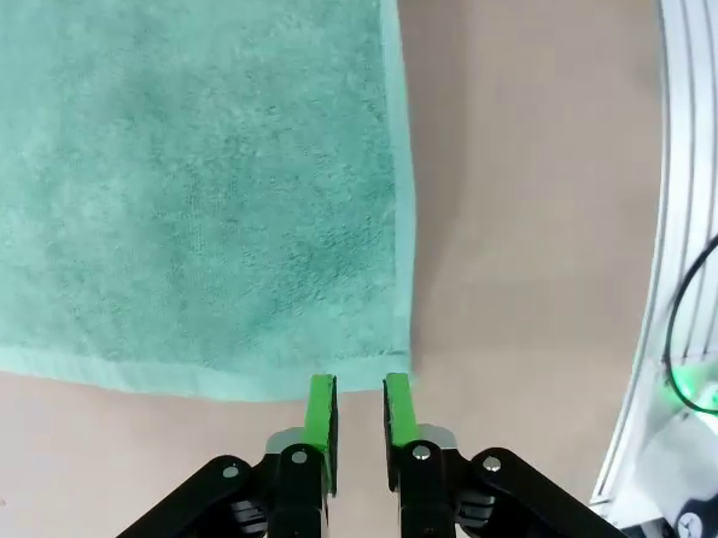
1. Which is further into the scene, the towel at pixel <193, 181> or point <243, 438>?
Point <243, 438>.
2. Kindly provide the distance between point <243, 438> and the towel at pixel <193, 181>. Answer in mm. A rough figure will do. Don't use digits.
One hundred thirty-four millimetres.
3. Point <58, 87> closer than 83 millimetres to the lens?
No.
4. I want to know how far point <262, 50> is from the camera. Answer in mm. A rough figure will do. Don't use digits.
One hundred sixty-one millimetres.
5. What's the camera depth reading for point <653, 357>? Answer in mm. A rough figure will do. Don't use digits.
Three hundred forty-seven millimetres.
